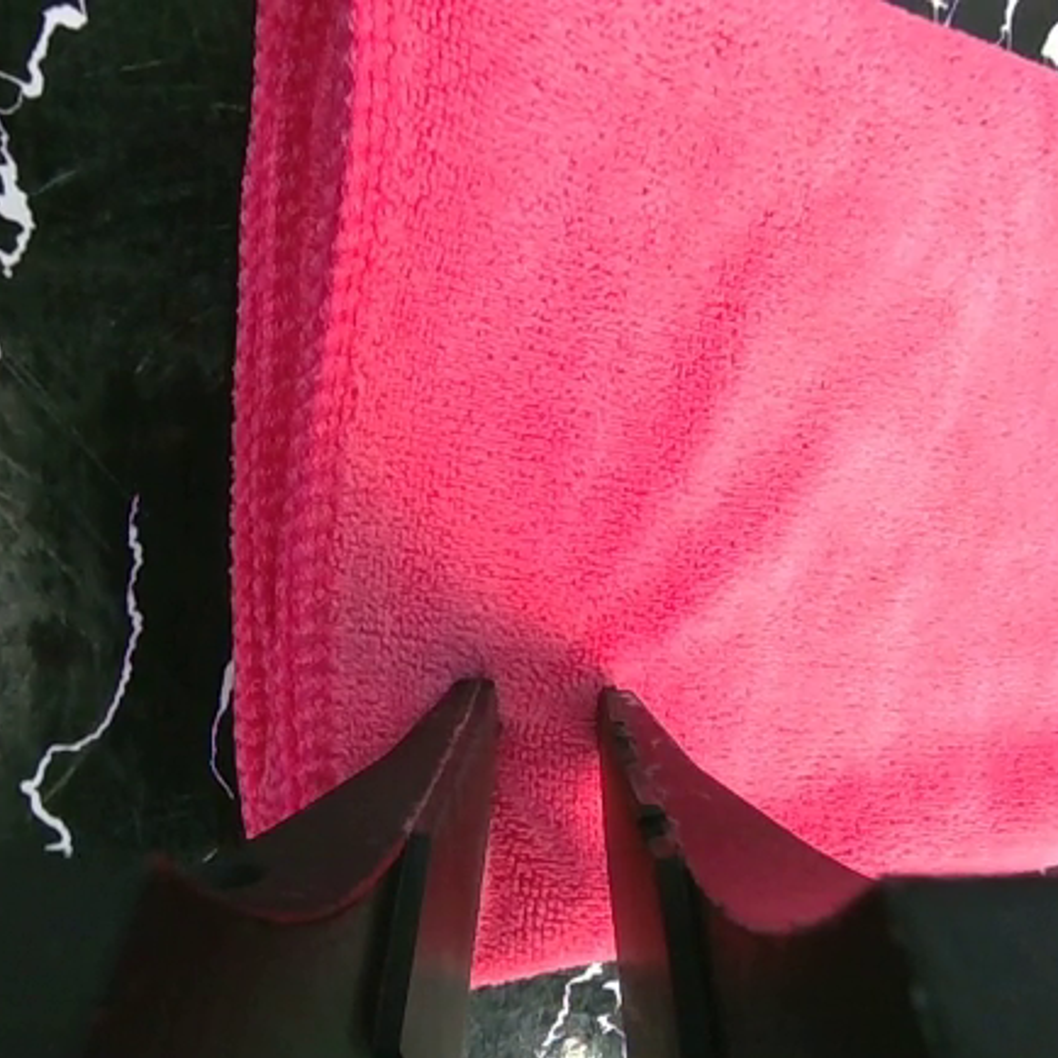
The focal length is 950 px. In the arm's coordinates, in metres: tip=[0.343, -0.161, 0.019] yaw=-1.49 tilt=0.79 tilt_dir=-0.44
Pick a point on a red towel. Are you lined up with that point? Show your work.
Red towel: at (817, 376)
Spot straight below the gripper: (539, 717)
Error right in the image ≈ 0.052 m
Error up in the image ≈ 0.053 m
Image right, in the arm's axes = (cos(yaw), sin(yaw)) = (cos(-1.49), sin(-1.49)) = (0.081, -0.997)
Image up, in the arm's axes = (-sin(yaw), cos(yaw)) = (0.997, 0.081)
Move = error right × image right + error up × image up = 0.052 × (0.081, -0.997) + 0.053 × (0.997, 0.081) = (0.057, -0.048) m
New position = tip + move = (0.343, -0.161) + (0.057, -0.048) = (0.400, -0.209) m
Distance to move = √(0.057² + (-0.048)²) = 0.075 m
Lined up (within 0.02 m)? 0.075 ≥ 0.02, so no
